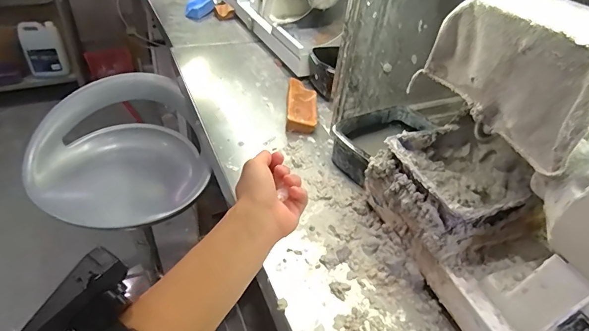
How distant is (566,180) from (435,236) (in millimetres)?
146

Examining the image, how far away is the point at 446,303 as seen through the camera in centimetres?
45.2

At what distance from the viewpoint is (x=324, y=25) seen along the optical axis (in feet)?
3.296

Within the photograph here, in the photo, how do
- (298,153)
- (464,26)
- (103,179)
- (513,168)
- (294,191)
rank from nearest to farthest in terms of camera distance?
(294,191) → (464,26) → (513,168) → (298,153) → (103,179)

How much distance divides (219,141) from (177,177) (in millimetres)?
239

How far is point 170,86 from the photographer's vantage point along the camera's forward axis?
0.957 m

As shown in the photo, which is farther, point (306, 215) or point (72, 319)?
point (306, 215)

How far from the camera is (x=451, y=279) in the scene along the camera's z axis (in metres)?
0.442

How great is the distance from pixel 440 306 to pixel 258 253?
0.269 meters

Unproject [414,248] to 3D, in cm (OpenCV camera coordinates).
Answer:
(15.6, 10.9, 49.7)

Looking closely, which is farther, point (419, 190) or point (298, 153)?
point (298, 153)

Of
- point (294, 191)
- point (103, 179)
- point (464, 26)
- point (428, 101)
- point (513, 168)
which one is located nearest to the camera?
point (294, 191)

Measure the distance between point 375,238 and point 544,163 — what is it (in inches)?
9.24

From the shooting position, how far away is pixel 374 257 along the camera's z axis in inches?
20.51

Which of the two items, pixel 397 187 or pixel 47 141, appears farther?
pixel 47 141

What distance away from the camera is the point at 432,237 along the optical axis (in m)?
0.450

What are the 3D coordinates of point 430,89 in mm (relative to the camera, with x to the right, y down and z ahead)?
(283, -157, 797)

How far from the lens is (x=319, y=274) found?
1.626 ft

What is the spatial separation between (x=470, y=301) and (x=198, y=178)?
2.035ft

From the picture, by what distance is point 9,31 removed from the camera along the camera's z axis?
1753 mm

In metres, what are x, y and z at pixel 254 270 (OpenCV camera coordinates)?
(-0.035, 0.091, 0.331)

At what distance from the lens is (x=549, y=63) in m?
0.373

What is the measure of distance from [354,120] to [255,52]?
0.467 metres
